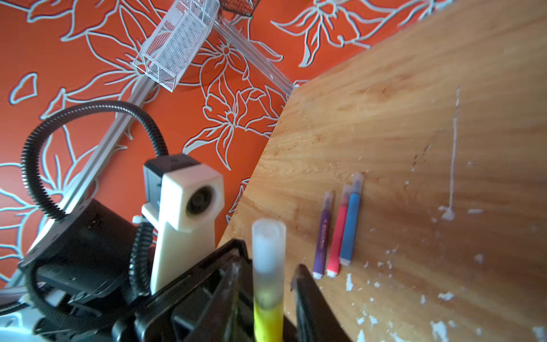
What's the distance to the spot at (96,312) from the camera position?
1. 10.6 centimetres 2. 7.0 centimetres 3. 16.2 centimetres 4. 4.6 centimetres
3.
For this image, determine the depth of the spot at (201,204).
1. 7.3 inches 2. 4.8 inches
2.
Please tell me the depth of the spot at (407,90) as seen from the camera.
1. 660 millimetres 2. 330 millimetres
2.
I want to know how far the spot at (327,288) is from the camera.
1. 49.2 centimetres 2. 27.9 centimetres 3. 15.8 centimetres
2.
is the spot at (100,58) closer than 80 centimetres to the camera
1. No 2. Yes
2.
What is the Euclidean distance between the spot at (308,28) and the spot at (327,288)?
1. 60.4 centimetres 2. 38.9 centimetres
1.
